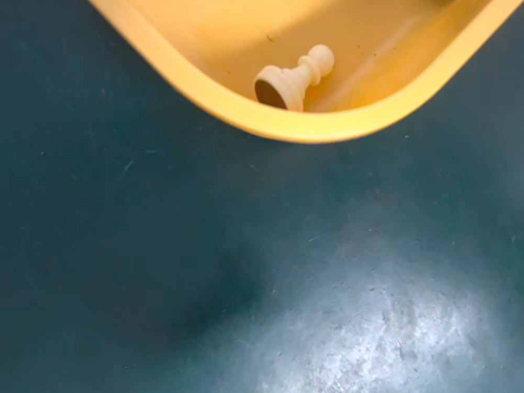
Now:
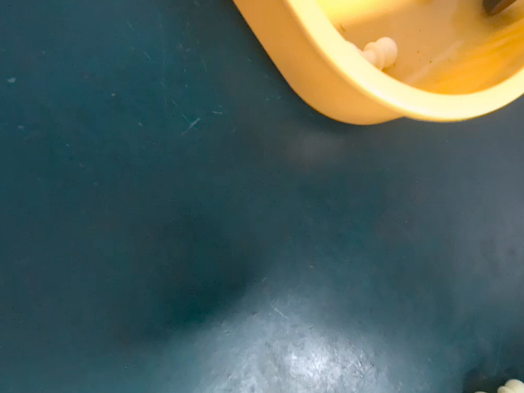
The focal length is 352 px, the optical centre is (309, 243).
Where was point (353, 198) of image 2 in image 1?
[307, 215]
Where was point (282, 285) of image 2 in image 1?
[243, 315]
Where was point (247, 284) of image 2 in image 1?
[206, 320]
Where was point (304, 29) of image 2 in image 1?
[166, 72]
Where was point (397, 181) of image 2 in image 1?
[354, 189]
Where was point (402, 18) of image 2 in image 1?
[339, 12]
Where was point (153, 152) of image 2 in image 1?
[91, 202]
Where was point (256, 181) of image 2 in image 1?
[201, 214]
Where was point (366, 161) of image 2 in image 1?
[316, 173]
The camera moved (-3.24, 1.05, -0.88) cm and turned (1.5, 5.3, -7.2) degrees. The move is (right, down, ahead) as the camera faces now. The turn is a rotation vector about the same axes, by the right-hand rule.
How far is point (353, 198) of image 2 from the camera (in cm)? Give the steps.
Match in image 1: (307, 215)
Lens distortion: small
With the camera's turn undone = (307, 215) rotated by (-1.5, -5.3, 7.2) degrees = (277, 222)
Disparity in x = 277 − 353 = -76 px
Pixels from centre = 277 − 309 = -32 px
Depth = (focal length × move right − pixels from centre × move ahead) / disparity = (352 × (-3.24) − (-32) × (-0.88)) / (-76) = (-1140.48 − 28.16) / (-76) = -1168.64 / (-76) = 15.4 cm
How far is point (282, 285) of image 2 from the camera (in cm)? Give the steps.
Match in image 1: (243, 315)
Lens distortion: small
With the camera's turn undone = (243, 315) rotated by (-1.5, -5.3, 7.2) degrees = (199, 315)
Disparity in x = 199 − 282 = -83 px
Pixels from centre = 199 − 309 = -110 px
Depth = (focal length × move right − pixels from centre × move ahead) / disparity = (352 × (-3.24) − (-110) × (-0.88)) / (-83) = (-1140.48 − 96.8) / (-83) = -1237.28 / (-83) = 14.9 cm
